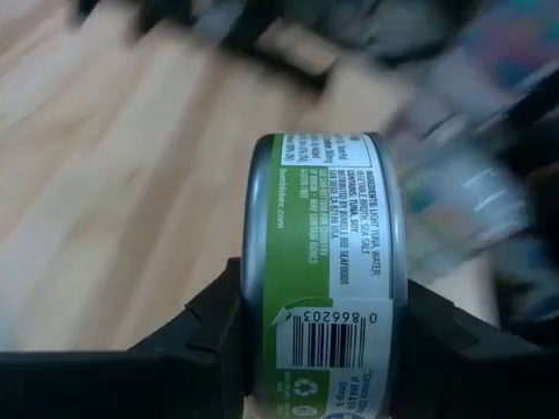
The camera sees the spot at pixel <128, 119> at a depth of 48.8 centimeters.
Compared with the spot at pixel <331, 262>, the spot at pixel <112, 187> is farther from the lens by 34.2 centimeters.
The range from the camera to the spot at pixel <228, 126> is 56.3 centimeters.
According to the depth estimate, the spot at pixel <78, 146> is 43.5 centimeters from the camera.
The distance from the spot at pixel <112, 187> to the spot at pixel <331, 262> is 39.8 centimeters.
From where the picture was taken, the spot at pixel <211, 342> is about 6.0 centimeters away.
